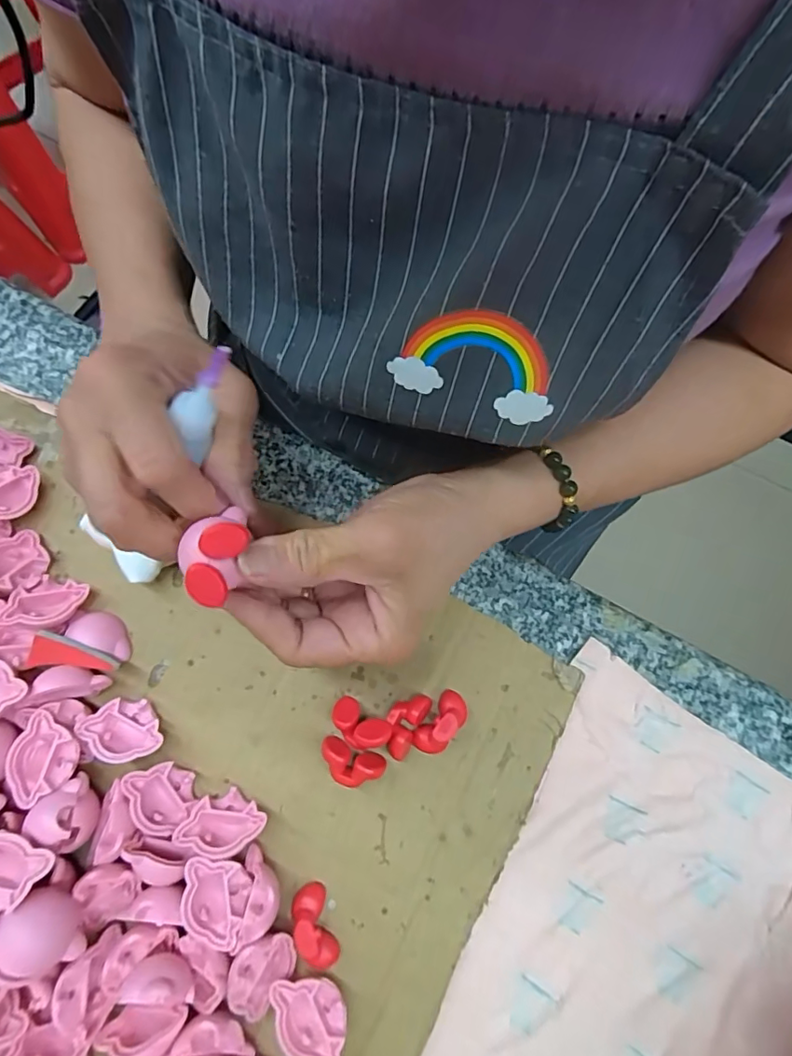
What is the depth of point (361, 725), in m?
0.242
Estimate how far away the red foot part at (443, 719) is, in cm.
25.3
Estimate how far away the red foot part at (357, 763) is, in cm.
24.8
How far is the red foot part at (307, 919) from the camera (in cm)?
22.9
